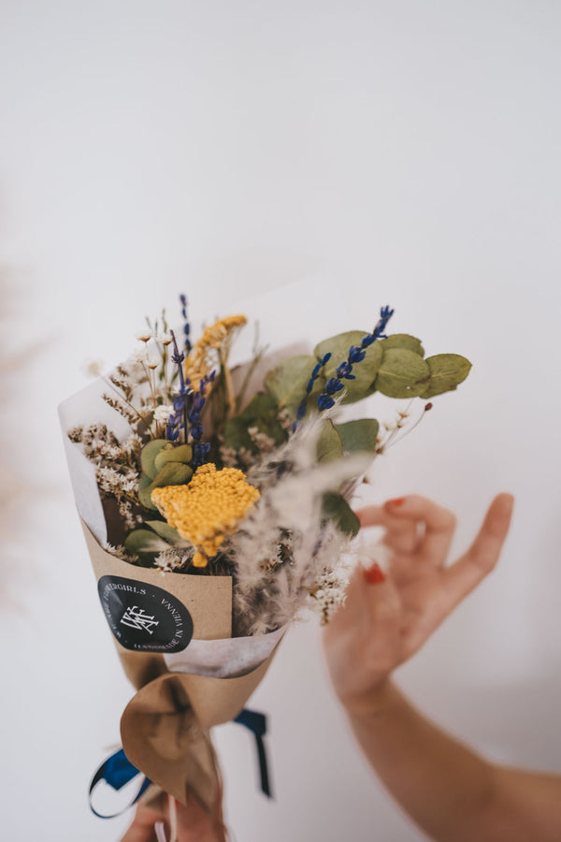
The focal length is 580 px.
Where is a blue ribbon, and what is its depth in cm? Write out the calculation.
Position in the image: (127, 771)
Edges: (90, 788), (262, 739)
Apparent size = sqrt((262 - 90)^2 + (788 - 739)^2) = 179 px
True size ≈ 10.7 cm
Depth = focal length * true size / apparent size = 580 * 10.7 / 179 = 34.7 cm
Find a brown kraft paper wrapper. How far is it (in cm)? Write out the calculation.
Position in the image: (161, 689)
Edges: (82, 521), (208, 810)
Apparent size = sqrt((208 - 82)^2 + (810 - 521)^2) = 315 px
True size ≈ 16.6 cm
Depth = focal length * true size / apparent size = 580 * 16.6 / 315 = 30.6 cm
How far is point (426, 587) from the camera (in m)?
0.40
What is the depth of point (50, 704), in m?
0.43
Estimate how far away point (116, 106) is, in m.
0.39
